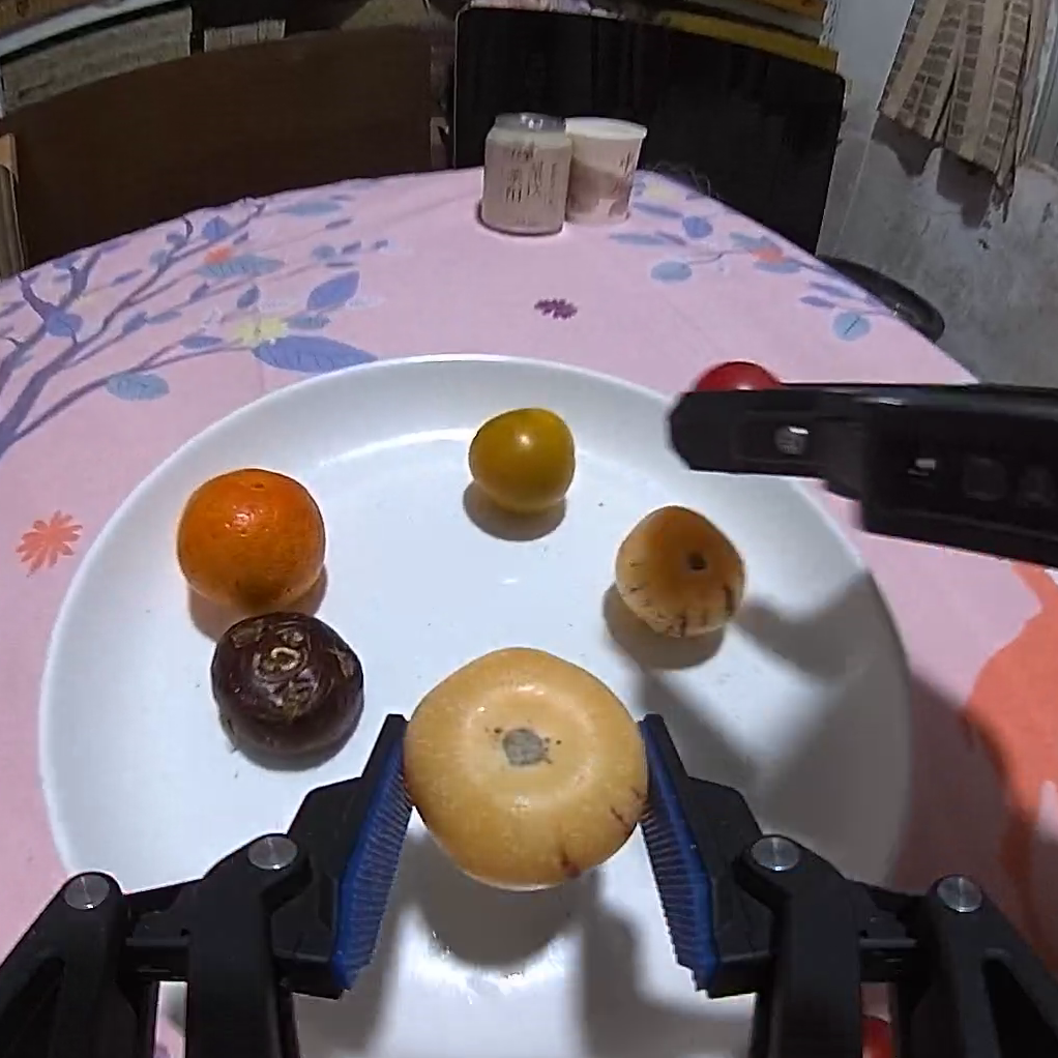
The true width of the pale yellow fruit at (522, 752) is 1.6 in.
Of the pale yellow fruit at (522, 752) and the orange fruit at (252, 532), nearest the camera position is the pale yellow fruit.
The white plate at (499, 1014) lies at a distance from the pale yellow fruit at (522, 752) of about 3.3 in.
